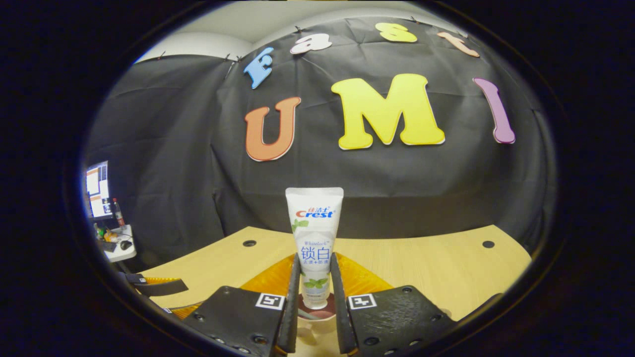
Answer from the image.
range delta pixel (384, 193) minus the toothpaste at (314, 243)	14 inches
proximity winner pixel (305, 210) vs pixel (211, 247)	pixel (305, 210)
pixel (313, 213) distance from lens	4 inches
